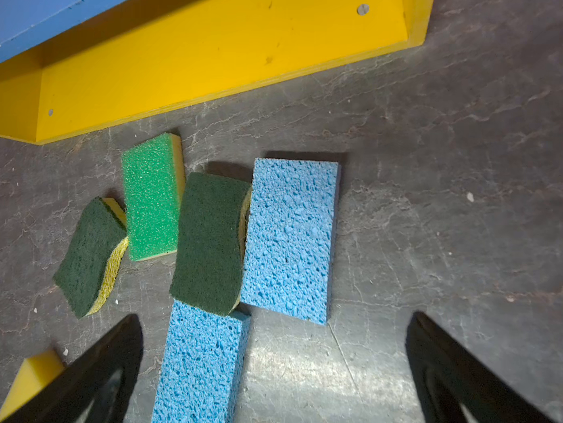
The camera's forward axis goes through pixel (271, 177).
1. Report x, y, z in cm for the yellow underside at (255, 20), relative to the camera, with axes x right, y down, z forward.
(-1.5, -14.5, 27.0)
